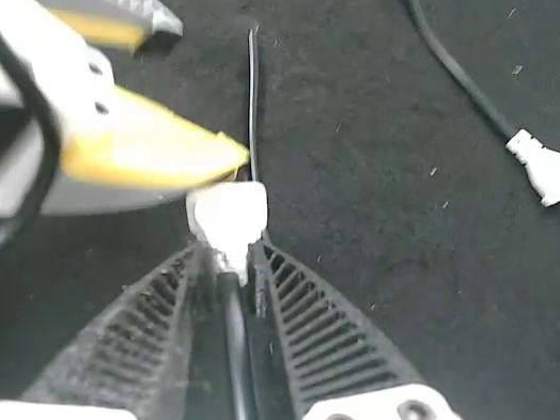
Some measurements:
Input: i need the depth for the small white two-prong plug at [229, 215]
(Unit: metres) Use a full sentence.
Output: The z-distance from the camera to the small white two-prong plug at [229, 215] is 0.132 m.
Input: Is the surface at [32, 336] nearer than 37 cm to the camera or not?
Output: Yes.
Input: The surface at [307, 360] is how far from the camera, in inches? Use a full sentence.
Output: In camera coordinates, the surface at [307, 360] has a depth of 3.5 in.
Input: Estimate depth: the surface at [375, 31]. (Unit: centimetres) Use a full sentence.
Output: The distance from the camera to the surface at [375, 31] is 26.4 cm.
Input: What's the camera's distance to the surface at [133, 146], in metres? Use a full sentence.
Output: Along the camera's viewing axis, the surface at [133, 146] is 0.119 m out.
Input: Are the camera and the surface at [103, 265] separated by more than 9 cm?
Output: Yes.
